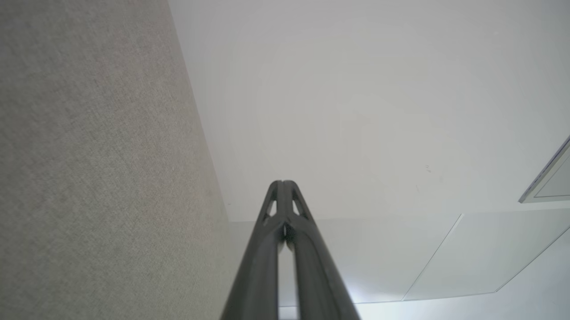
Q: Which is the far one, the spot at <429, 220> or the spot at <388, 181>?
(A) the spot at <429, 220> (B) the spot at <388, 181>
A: A
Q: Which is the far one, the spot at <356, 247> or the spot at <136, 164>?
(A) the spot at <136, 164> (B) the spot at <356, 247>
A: B
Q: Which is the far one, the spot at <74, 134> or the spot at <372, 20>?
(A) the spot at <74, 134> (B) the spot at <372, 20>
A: B
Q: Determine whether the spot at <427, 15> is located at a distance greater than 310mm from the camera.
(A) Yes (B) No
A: A
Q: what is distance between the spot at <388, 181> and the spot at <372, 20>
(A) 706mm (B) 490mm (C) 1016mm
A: B
